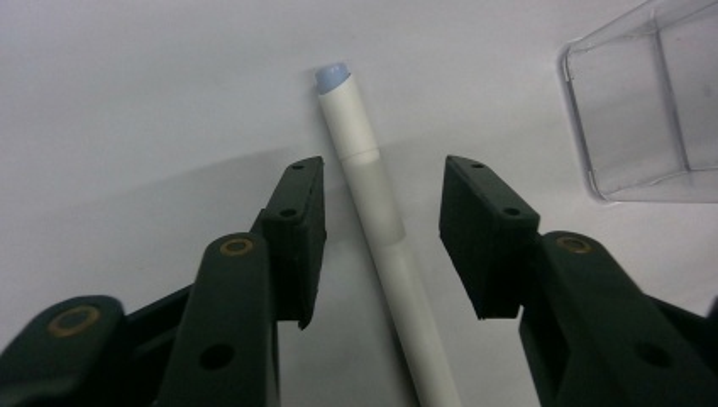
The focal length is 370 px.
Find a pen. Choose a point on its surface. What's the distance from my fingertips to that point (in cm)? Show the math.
Where the fingertips would meet: pixel (391, 210), depth ≈ 11.2 cm
Pen: pixel (373, 211), depth ≈ 11.9 cm
Ahead = object depth − fingertip depth = 11.9 − 11.2 = 0.7 cm
Right of the fingertips ≈ -0.5 cm
Down from the fingertips ≈ 0.0 cm
Total distance = √(ahead² + right² + down²) = √(0.7² + (-0.5)² + 0.0²) = 0.9 cm
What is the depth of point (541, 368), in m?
0.068
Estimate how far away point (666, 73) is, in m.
0.147
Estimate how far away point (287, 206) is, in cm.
8.0
